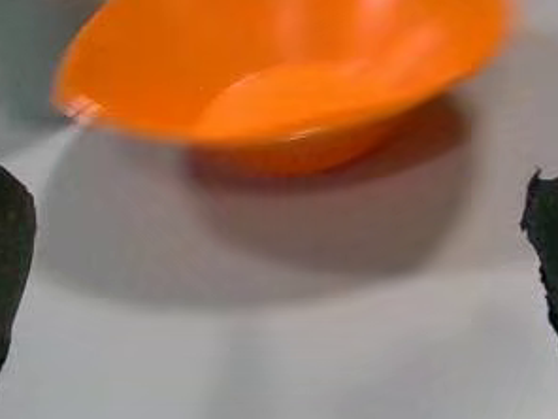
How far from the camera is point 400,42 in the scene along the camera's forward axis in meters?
0.35

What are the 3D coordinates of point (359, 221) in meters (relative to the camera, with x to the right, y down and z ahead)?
(0.030, 0.004, 0.298)

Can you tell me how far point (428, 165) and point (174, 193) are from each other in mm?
108

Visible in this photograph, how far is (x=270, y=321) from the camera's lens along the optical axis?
26.8cm

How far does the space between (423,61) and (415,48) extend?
0.01 metres

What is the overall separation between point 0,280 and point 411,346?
18.0cm

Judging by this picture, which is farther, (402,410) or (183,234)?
(183,234)

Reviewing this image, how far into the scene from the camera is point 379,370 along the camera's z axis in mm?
244

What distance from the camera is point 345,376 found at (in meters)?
0.24

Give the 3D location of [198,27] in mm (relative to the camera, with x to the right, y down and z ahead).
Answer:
(-41, -93, 382)

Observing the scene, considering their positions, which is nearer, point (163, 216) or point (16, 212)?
point (16, 212)

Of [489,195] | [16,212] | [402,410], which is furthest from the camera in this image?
[489,195]

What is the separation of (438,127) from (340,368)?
132 millimetres

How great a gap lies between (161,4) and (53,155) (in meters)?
0.09

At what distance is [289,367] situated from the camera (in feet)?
0.82

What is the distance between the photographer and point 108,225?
1.054ft

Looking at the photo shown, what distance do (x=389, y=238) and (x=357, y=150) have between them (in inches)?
1.54

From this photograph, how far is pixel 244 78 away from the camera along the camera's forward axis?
0.38m

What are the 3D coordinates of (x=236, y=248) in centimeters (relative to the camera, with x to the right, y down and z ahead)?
(-1.7, 1.5, 29.9)

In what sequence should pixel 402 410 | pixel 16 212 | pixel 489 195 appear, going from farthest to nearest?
1. pixel 489 195
2. pixel 402 410
3. pixel 16 212

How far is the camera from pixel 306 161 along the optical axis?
30.2cm

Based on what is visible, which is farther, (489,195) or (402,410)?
(489,195)

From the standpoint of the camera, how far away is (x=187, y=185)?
13.12 inches
